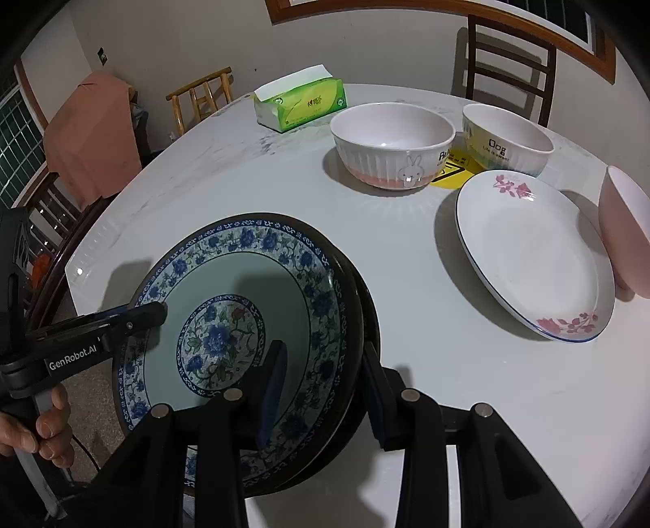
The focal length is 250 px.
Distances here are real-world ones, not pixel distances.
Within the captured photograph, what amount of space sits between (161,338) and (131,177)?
7.131 ft

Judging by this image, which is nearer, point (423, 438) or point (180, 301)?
point (423, 438)

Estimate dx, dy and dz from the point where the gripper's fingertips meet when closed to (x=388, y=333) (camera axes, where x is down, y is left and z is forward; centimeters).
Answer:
(-0.3, -4.2, 2.4)

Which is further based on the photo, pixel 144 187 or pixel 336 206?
pixel 144 187

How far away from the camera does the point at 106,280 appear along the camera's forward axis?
247 mm

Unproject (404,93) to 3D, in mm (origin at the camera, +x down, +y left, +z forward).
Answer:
(-384, -172, 382)

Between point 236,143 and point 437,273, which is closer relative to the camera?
point 437,273

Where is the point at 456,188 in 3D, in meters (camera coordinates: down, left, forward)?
(-0.092, -0.136, 0.211)

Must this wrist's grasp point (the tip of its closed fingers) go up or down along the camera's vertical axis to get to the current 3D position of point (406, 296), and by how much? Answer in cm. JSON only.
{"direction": "up", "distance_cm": 2.6}

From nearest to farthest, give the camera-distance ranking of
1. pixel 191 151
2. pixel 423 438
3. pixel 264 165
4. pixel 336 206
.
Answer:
pixel 423 438
pixel 336 206
pixel 264 165
pixel 191 151

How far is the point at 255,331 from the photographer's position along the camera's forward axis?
0.503 feet

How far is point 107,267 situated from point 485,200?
46.5cm

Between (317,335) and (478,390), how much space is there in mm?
107

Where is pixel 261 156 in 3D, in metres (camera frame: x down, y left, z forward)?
(-0.171, 0.082, 0.307)

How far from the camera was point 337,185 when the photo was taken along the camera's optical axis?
239 mm

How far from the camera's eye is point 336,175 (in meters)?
0.250

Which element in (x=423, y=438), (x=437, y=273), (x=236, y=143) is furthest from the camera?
(x=236, y=143)

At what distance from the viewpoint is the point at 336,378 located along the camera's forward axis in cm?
10.6

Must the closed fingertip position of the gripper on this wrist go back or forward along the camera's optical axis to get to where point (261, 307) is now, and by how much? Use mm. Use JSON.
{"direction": "forward", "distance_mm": 29}

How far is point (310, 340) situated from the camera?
5.21 inches

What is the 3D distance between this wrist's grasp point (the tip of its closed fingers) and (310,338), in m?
0.010

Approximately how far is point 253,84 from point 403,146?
1.292 meters

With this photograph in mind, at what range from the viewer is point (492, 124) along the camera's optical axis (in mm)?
208

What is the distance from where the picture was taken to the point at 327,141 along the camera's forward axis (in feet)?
0.972

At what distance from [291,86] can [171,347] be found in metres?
0.390

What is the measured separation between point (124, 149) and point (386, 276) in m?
2.234

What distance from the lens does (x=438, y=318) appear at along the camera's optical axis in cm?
15.1
